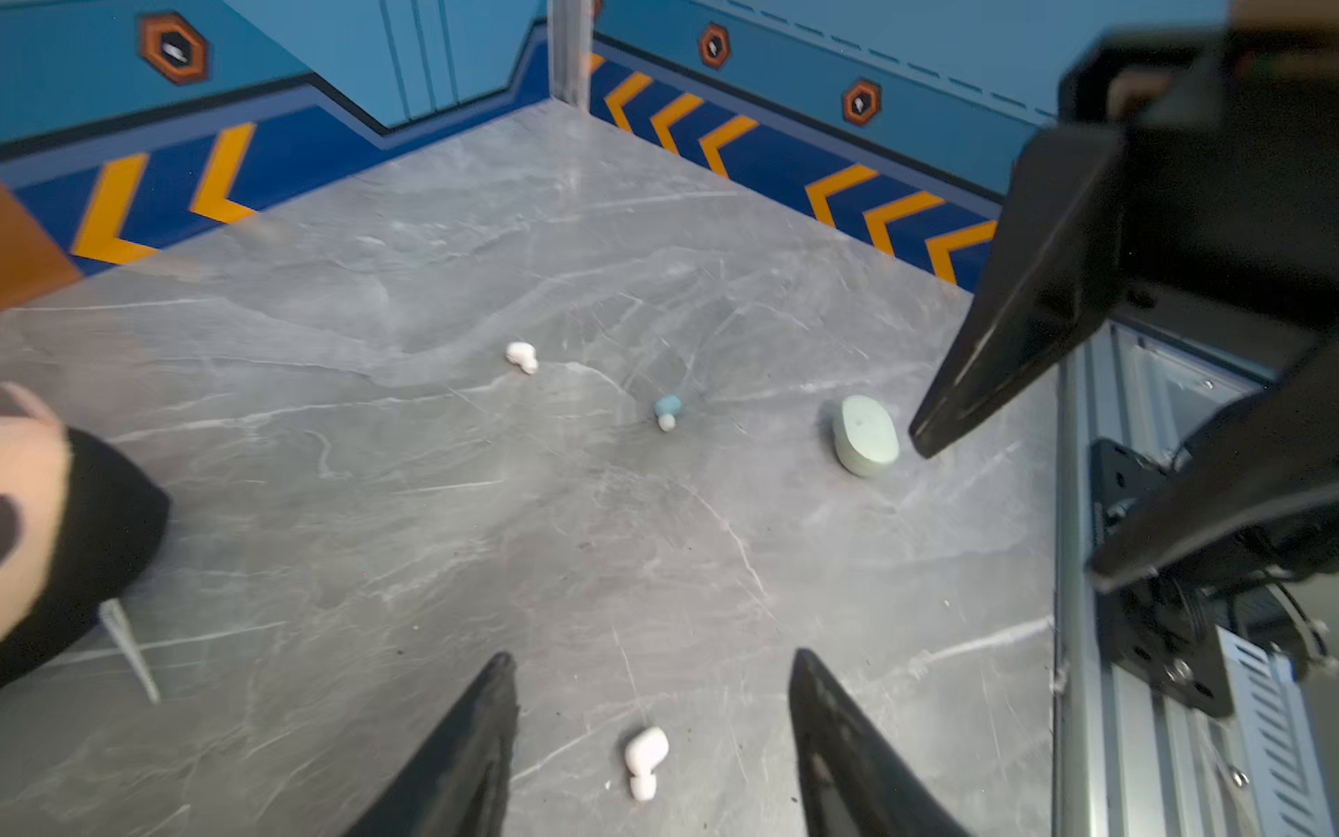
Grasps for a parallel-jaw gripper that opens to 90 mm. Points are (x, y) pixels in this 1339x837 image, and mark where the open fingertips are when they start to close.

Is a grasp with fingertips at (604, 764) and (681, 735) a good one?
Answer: Yes

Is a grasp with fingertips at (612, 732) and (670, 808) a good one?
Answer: Yes

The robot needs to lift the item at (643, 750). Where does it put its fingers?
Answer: [[587, 760], [700, 755]]

